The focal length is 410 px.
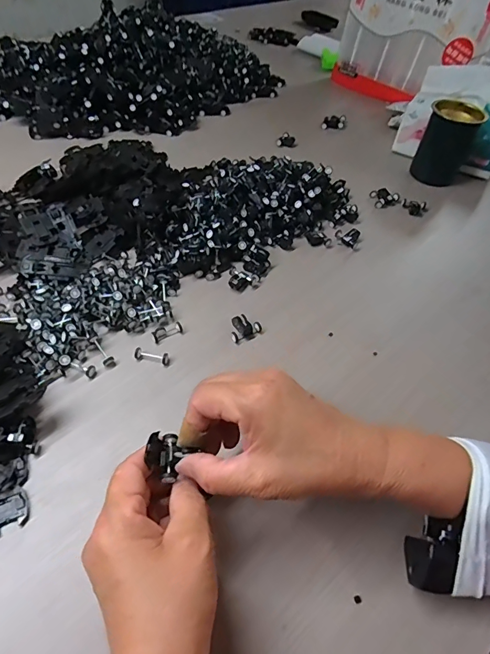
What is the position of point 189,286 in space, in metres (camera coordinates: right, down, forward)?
(-0.061, -0.044, 0.457)

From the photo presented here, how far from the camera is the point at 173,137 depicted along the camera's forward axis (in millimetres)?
668

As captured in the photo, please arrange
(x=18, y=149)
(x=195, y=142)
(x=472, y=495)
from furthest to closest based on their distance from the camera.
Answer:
(x=195, y=142) > (x=18, y=149) > (x=472, y=495)

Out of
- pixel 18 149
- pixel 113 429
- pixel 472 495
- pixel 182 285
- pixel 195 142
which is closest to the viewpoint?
pixel 472 495

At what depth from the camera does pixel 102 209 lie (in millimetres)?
506

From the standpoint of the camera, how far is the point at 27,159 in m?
0.576

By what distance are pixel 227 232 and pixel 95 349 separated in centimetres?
19.4

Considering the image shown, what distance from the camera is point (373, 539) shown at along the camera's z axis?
298mm

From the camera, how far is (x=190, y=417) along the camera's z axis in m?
0.268

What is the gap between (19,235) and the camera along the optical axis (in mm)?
469

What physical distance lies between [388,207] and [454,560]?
46.2 cm

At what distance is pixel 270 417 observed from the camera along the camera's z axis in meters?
0.242

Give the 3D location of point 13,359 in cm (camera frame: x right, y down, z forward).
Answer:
(-20.4, 2.8, 36.4)

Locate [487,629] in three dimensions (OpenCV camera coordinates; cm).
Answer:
(15.6, 19.4, 26.5)

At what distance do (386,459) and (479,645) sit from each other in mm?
140

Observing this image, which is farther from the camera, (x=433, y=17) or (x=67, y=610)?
(x=433, y=17)

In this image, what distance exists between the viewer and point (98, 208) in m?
0.503

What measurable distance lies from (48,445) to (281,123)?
0.648m

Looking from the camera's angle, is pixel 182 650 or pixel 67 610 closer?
pixel 182 650

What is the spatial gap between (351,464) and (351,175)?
51.8 centimetres

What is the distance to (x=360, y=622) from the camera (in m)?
0.275

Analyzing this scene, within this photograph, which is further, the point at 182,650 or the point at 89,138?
the point at 89,138

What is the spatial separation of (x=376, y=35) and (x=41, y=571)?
0.973 m
